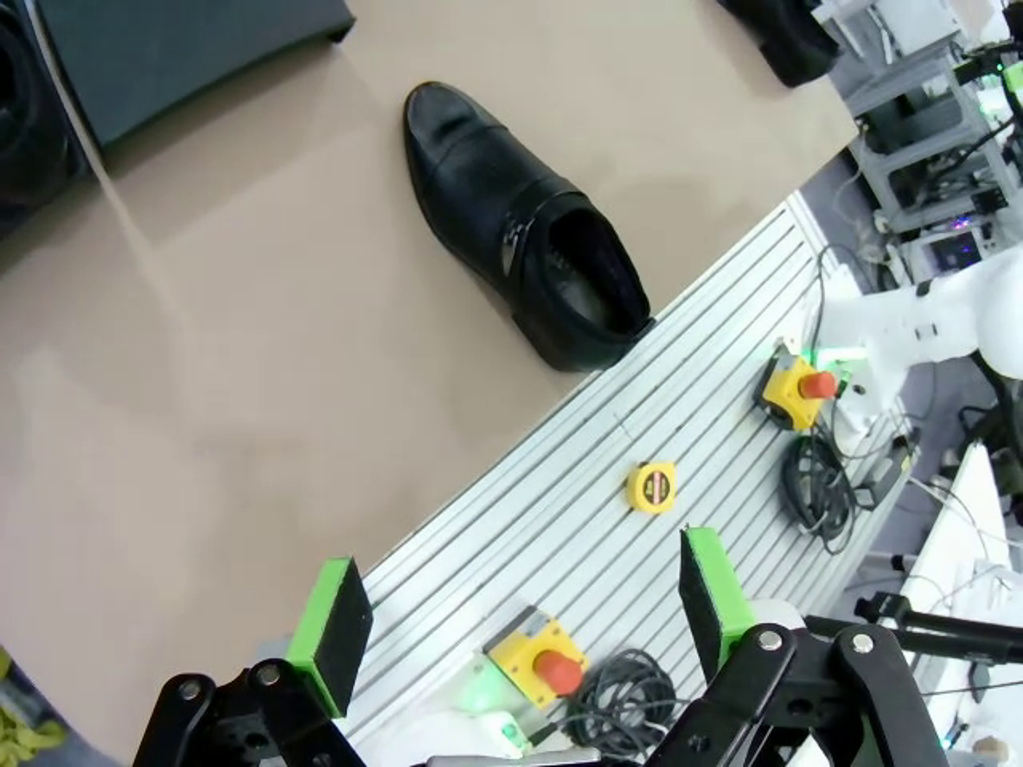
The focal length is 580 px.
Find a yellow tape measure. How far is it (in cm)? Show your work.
Pixel: (651, 486)
Edge pixels: (651, 462), (651, 513)
Apparent size = 513 - 462 = 51 px
Real size ≈ 6.0 cm
Distance = focal length · real size / apparent size = 580 · 6.0 / 51 = 68.2 cm
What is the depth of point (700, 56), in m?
0.602
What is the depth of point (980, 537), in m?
0.875
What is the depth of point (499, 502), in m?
0.606
